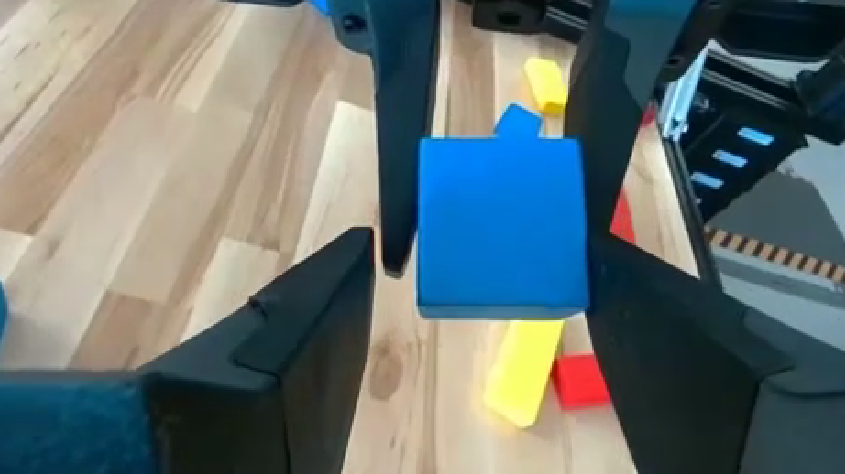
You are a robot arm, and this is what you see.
**Question:** You're looking through the wrist camera. How would you move to aim straight at the red block seen at (x=581, y=388), in millimeters?
**Answer:** Right: 79 mm, down: 199 mm

**Question:** Based on this wrist cam shot, is the small blue block seen at (x=525, y=121) left of where the TCP is now? (Y/N)
**Answer:** N

**Question:** how far do I still have to push forward to be even with the small blue block seen at (x=525, y=121)
Report lengths in millimeters.
**Answer:** About 363 mm

**Question:** Give the along-axis distance from the fingertip plane to the red block seen at (x=581, y=388). Report lengths in millimeters.
**Answer:** About 192 mm

